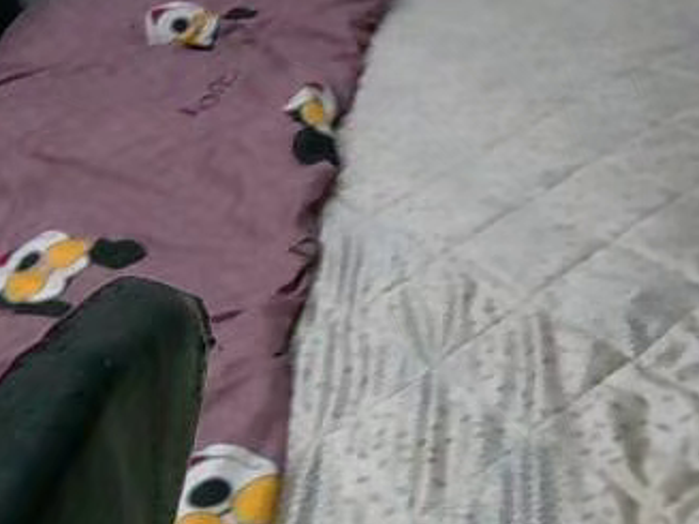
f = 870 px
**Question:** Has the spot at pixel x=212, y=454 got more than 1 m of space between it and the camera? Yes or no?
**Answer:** no

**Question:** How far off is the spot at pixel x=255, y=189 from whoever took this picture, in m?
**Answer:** 0.770

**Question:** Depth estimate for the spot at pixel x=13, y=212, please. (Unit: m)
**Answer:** 0.815

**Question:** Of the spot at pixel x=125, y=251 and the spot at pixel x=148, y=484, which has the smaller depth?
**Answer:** spot at pixel x=148, y=484

